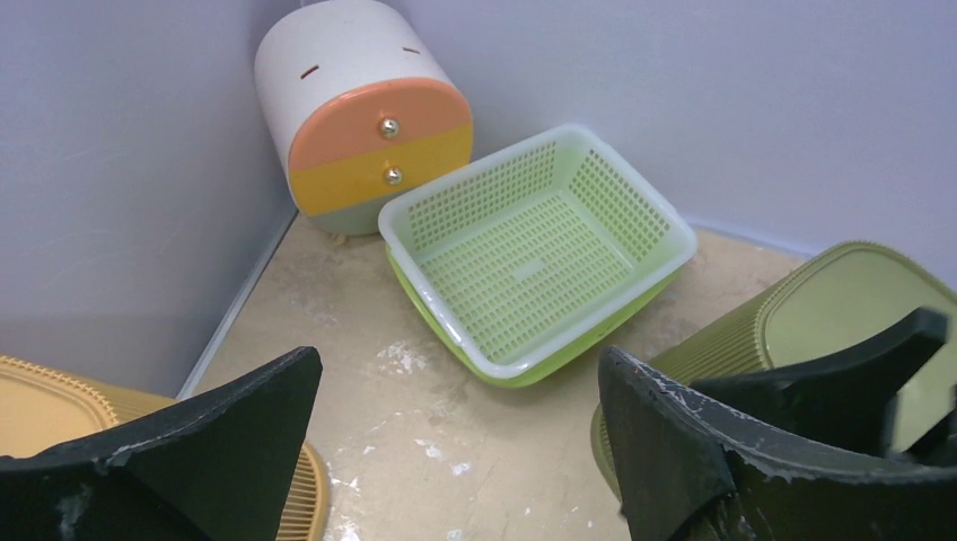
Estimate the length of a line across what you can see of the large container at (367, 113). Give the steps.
Actual size ≈ 20.3 cm
Opposite edges: (281, 160), (427, 51)
Size in pixels = √((427 - 281)² + (160 - 51)²) = 182 px
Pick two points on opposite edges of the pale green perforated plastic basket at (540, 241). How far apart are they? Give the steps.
Actual size ≈ 28.0 cm
Opposite edges: (479, 160), (602, 337)
Size in pixels = √((602 - 479)² + (337 - 160)²) = 216 px
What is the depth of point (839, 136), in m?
0.62
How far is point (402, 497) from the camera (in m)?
0.53
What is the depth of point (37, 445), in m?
0.25
